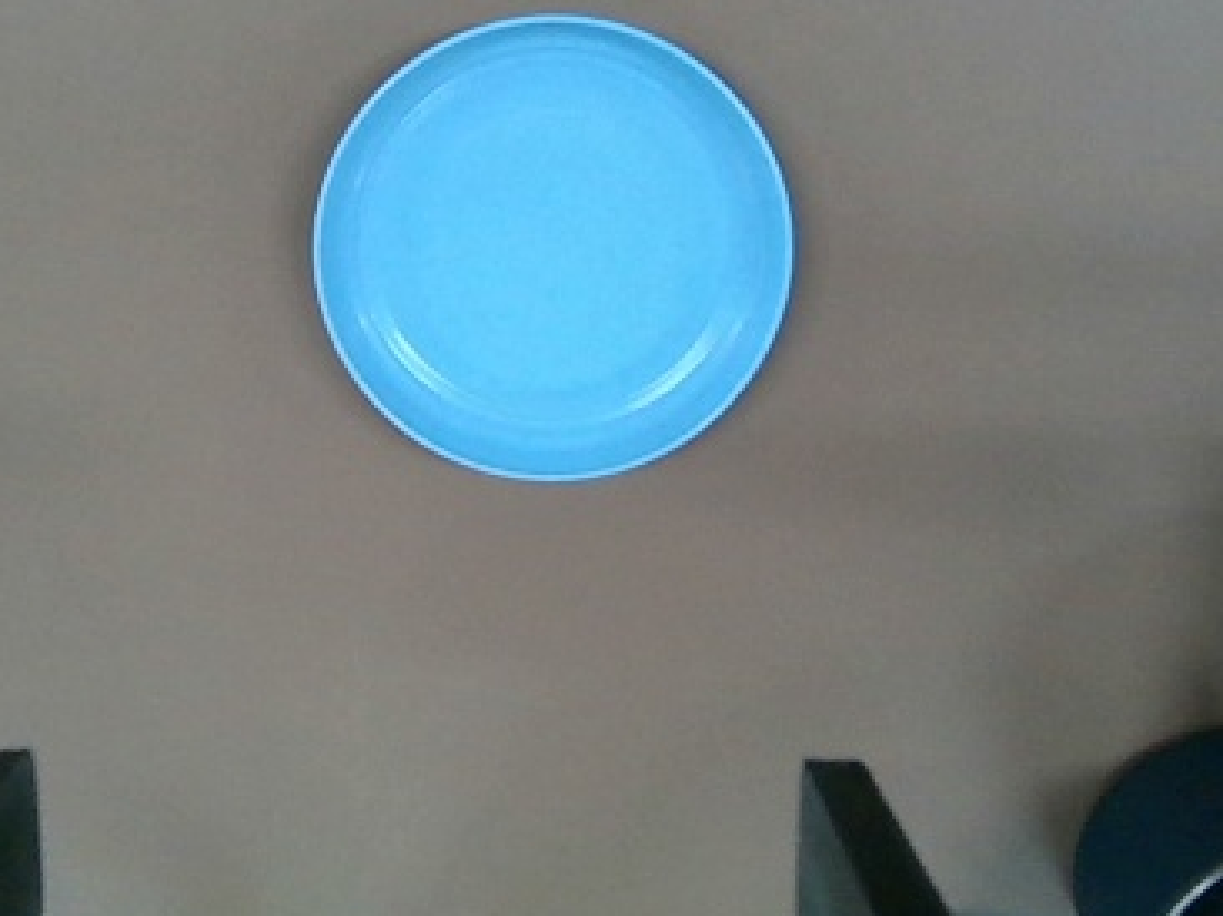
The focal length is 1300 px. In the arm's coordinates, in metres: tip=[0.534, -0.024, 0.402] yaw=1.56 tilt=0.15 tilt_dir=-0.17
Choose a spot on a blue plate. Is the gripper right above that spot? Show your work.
Blue plate: at (556, 205)
Going straight down, the gripper lands at: (502, 218)
Error right in the image ≈ 0.023 m
Error up in the image ≈ 0.005 m
Image right, in the arm's axes = (cos(yaw), sin(yaw)) = (cos(1.56), sin(1.56)) = (0.011, 1.000)
Image up, in the arm's axes = (-sin(yaw), cos(yaw)) = (-1.000, 0.011)
Move = error right * image right + error up * image up = 0.023 * (0.011, 1.000) + 0.005 * (-1.000, 0.011) = (-0.005, 0.023) m
Target = tip + move = (0.534, -0.024) + (-0.005, 0.023) = (0.529, -0.001) m
Distance to move = sqrt((-0.005)^2 + 0.023^2) = 0.024 m
Lined up (within 0.02 m)? 0.024 >= 0.02, so no
